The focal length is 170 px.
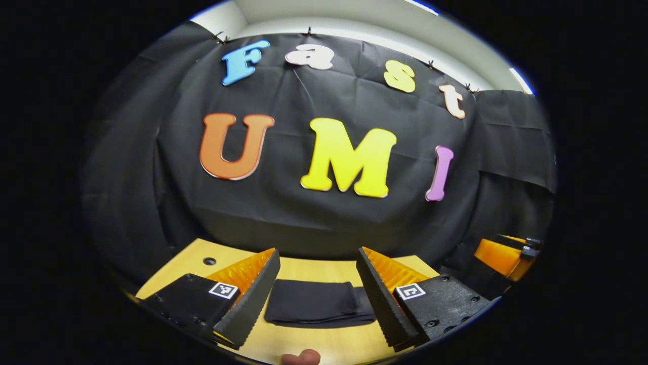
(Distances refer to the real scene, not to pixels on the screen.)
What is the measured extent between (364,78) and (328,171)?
19.65 inches

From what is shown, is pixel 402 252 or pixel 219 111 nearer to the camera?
pixel 219 111

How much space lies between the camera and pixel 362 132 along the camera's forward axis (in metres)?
0.574

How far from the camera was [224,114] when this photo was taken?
1.720 ft

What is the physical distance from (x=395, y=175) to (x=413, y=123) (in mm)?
288

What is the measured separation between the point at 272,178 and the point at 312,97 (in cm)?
38.7

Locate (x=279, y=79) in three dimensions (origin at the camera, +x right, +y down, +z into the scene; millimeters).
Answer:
(-183, -505, 517)

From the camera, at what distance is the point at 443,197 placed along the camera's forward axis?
65.1 cm

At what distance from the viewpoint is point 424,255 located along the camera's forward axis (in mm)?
684

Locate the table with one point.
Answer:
[324, 344]

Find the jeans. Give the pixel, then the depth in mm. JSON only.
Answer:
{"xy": [314, 303], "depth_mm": 352}

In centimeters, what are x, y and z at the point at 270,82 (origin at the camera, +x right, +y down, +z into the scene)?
(-22.0, -49.3, 52.0)

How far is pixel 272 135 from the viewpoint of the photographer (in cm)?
55.1

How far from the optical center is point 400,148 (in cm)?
59.9

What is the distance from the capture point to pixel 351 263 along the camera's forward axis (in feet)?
2.086

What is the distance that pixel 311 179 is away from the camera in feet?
1.897

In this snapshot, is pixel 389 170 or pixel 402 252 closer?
pixel 389 170

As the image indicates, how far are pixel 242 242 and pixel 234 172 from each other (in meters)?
0.334
